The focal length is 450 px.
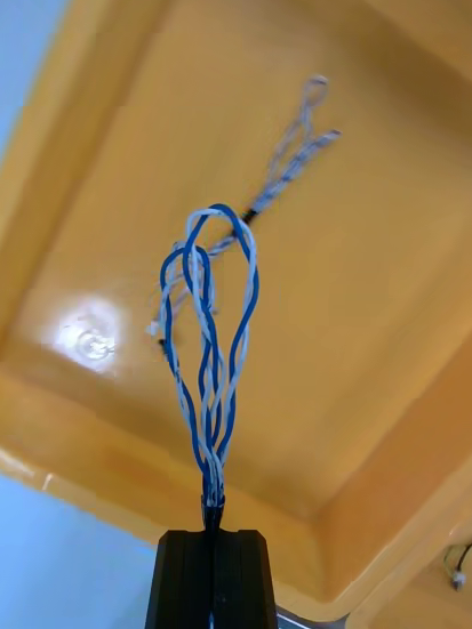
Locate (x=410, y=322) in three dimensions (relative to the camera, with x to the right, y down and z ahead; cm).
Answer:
(11.5, 0.5, 30.2)

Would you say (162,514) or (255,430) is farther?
(255,430)

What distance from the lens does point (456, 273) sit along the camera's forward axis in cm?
29.3

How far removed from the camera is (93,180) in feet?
0.89

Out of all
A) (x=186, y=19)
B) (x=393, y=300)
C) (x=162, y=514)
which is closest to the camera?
(x=186, y=19)

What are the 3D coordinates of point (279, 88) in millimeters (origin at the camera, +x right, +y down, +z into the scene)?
(24, -128, 258)

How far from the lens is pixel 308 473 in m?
0.34

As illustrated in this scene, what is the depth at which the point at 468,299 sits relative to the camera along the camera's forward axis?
29.8 centimetres

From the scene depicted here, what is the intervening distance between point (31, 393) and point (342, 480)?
23.4 cm

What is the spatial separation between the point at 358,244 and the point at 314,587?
0.23 metres

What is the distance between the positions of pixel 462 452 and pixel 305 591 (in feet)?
0.44

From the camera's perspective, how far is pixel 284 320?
0.30 meters

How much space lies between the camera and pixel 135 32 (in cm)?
24.2

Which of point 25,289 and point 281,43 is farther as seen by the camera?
point 25,289

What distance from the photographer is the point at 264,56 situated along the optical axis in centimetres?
25.3

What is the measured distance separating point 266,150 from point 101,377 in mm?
184

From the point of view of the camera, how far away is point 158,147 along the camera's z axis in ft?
0.87
